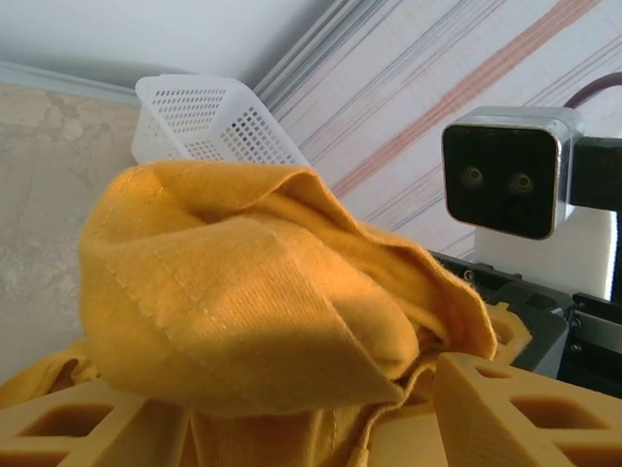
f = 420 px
The shirt at (256, 299) lies at roughly 0.062 m from the camera.
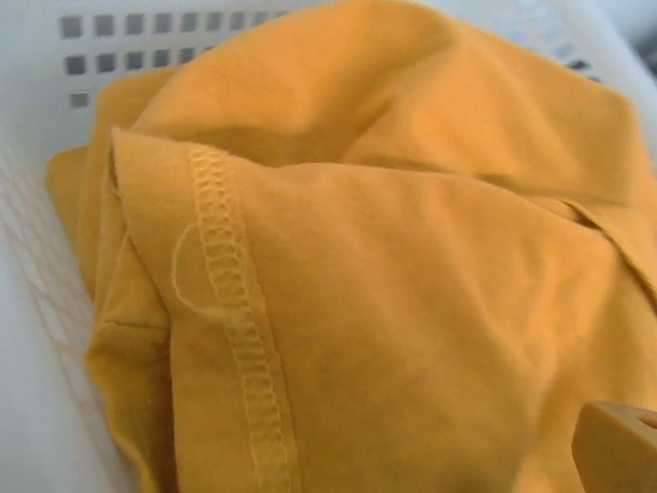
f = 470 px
The spot at pixel (445, 135) lies at roughly 0.150 m from the camera.
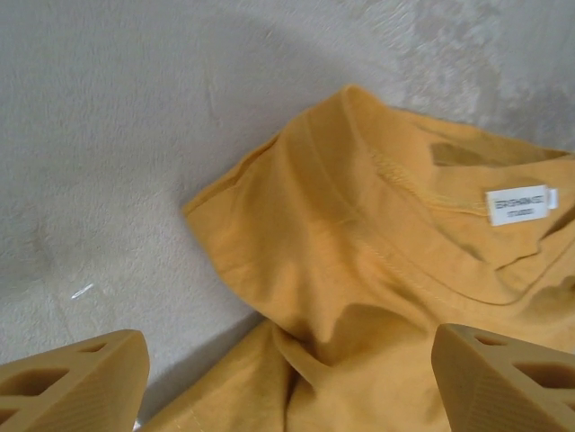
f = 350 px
The shoulder cloth at (359, 270) lies at roughly 0.130 m from the camera.
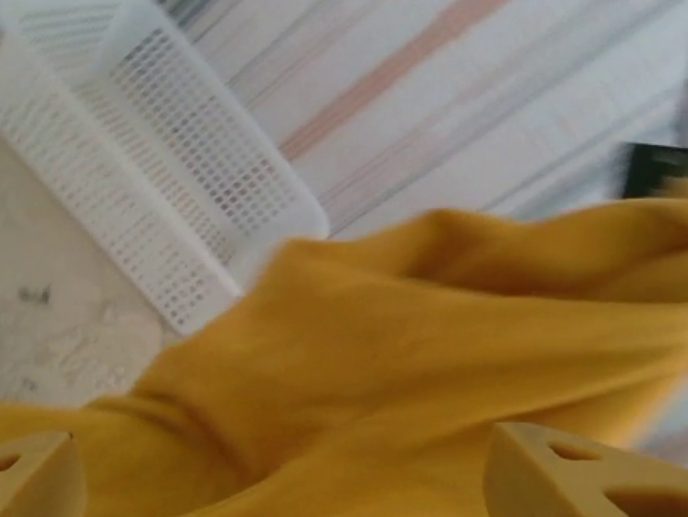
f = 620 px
The white basket at (139, 139) lies at roughly 0.667 m from the camera.
